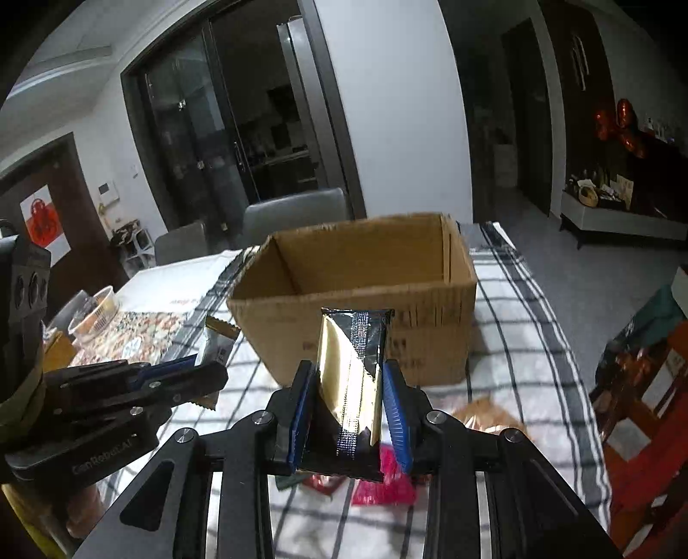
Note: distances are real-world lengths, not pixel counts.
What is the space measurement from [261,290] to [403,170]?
1191 millimetres

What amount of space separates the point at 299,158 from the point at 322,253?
3.272 m

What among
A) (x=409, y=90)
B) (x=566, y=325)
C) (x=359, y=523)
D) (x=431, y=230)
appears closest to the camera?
(x=359, y=523)

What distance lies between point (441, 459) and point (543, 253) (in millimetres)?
2154

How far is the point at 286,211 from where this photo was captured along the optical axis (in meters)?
0.755

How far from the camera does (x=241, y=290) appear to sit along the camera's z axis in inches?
10.64

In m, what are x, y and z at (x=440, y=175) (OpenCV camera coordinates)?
(0.481, -0.623, 1.208)

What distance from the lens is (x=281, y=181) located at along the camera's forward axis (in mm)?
3297

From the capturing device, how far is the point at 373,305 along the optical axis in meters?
0.213

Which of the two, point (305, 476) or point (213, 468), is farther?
point (305, 476)

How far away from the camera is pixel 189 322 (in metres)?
0.512

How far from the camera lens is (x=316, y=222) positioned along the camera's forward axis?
733 mm

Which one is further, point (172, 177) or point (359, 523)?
point (172, 177)

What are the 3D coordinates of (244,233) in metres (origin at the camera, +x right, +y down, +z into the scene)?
(-0.336, -0.203, 0.804)

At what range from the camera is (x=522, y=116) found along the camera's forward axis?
79.03 inches

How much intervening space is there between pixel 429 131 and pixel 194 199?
66.10 inches

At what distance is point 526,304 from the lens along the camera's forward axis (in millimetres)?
348

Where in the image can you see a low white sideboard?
(624, 222)
